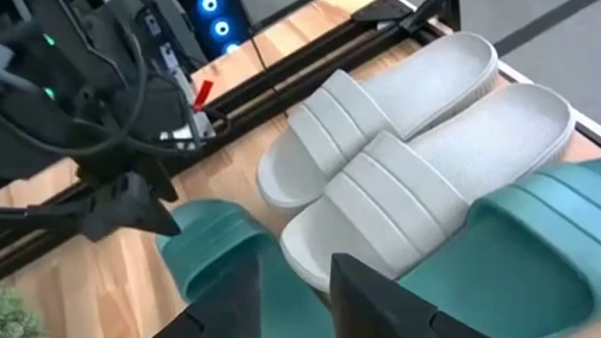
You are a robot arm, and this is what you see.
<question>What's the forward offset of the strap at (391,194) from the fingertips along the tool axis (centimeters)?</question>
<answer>approx. 22.6 centimeters</answer>
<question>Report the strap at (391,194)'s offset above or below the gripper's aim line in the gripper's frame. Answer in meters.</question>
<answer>down: 0.067 meters</answer>
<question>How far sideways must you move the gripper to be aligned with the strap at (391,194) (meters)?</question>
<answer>right: 0.087 meters</answer>
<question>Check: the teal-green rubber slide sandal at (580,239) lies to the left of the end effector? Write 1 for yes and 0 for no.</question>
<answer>0</answer>
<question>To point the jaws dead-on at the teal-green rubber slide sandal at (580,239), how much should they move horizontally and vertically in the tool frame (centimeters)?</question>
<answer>right: 17.9 centimeters; down: 6.5 centimeters</answer>
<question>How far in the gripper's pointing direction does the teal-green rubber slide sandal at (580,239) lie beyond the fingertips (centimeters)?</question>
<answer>approx. 14.6 centimeters</answer>
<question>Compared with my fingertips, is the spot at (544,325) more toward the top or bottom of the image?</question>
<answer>bottom</answer>
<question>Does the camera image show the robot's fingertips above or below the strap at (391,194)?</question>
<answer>below</answer>
